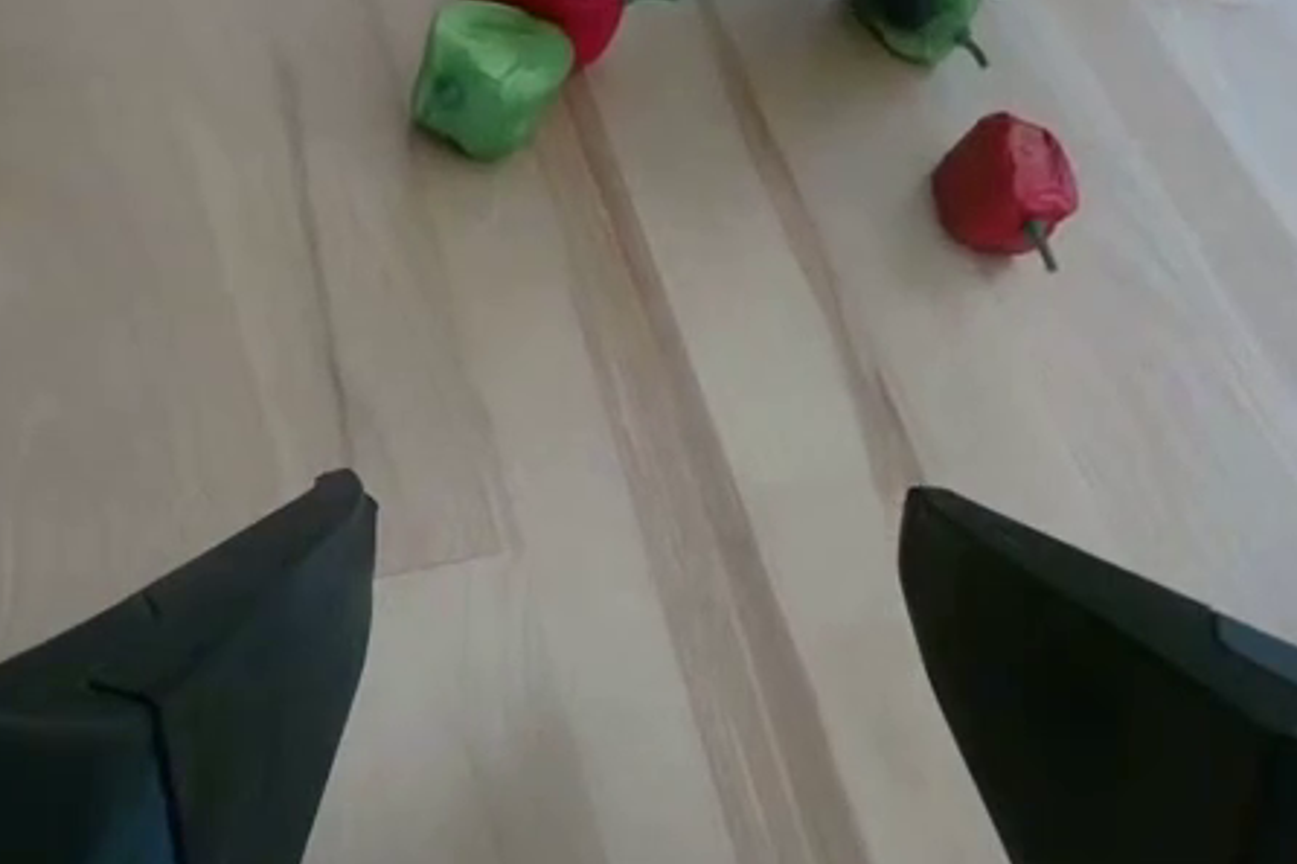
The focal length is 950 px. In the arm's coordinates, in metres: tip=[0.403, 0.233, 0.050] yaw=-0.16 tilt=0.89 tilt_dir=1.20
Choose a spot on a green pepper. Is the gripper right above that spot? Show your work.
Green pepper: at (495, 53)
Going straight down, the gripper lands at: (535, 629)
Offset right in the image ≈ -0.016 m
Offset up in the image ≈ 0.107 m
Image right, in the arm's axes = (cos(yaw), sin(yaw)) = (cos(-0.16), sin(-0.16)) = (0.987, -0.159)
Image up, in the arm's axes = (-sin(yaw), cos(yaw)) = (0.159, 0.987)
Move = offset right * image right + offset up * image up = -0.016 * (0.987, -0.159) + 0.107 * (0.159, 0.987) = (0.001, 0.108) m
Goal = tip + move = (0.403, 0.233) + (0.001, 0.108) = (0.404, 0.341) m
Distance to move = sqrt(0.001^2 + 0.108^2) = 0.108 m
Lined up (within 0.02 m)? 0.108 >= 0.02, so no
